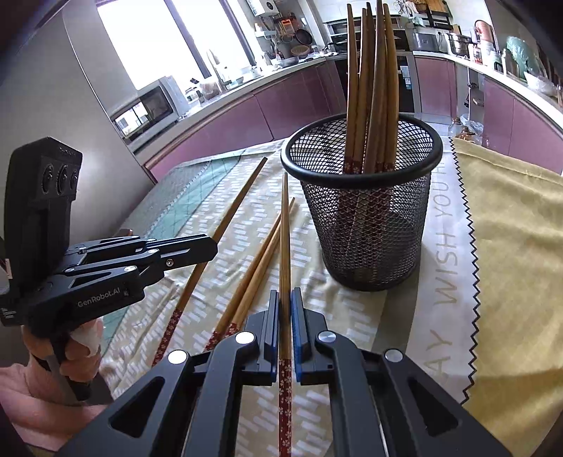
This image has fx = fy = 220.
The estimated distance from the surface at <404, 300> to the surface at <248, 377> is 11.6 cm.
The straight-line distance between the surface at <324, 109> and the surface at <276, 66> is 63.3 cm.
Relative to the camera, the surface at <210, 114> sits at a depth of 78.1 cm.
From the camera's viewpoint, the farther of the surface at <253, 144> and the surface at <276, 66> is the surface at <276, 66>.
